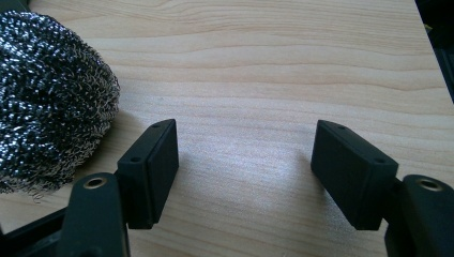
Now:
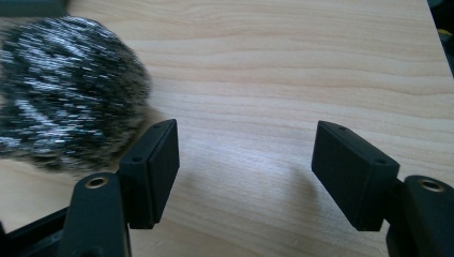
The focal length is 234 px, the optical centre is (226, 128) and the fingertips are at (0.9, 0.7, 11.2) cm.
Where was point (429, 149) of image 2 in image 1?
[421, 147]
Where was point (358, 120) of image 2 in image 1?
[346, 119]
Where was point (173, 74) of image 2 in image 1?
[148, 74]
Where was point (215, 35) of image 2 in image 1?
[193, 32]
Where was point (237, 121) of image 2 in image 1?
[217, 124]
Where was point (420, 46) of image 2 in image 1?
[406, 39]
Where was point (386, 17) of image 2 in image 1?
[371, 10]
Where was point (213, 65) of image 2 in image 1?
[191, 64]
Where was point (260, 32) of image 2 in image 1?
[242, 27]
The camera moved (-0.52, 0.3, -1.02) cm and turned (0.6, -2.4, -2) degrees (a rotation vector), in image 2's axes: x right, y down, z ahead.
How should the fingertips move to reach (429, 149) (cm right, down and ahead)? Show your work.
In image 1: (421, 147)
Lens distortion: small
With the camera's turn undone = (421, 147) rotated by (-0.6, 2.4, 2) degrees = (438, 157)
Parallax in x = 438 - 429 = 9 px, too small to triangulate
Estimated depth ≈ 11.9 cm
Right of the camera ≈ 10.5 cm
Down from the camera ≈ 1.1 cm
From the fingertips = (right, down, depth) - fingertips = (10.5, 1.1, 11.9) - (0.9, 0.7, 11.2) = (9.6, 0.4, 0.7) cm
Is that point where the fingertips would close? no
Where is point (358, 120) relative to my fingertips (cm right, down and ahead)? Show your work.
In image 1: (346, 119)
Lens distortion: small
With the camera's turn undone = (346, 119) rotated by (-0.6, 2.4, 2) degrees = (359, 126)
Parallax in y = 126 - 120 = 6 px, too small to triangulate
Estimated depth ≈ 12.8 cm
Right of the camera = (x - centre x) × depth / focal length = (358 - 226) × 12.8 / 234 = 7.2 cm
Down from the camera = (y - centre y) × depth / focal length = (120 - 128) × 12.8 / 234 = -0.4 cm
From the fingertips = (right, down, depth) - fingertips = (7.2, -0.4, 12.8) - (0.9, 0.7, 11.2) = (6.3, -1.1, 1.6) cm
Is that point where the fingertips would close? no
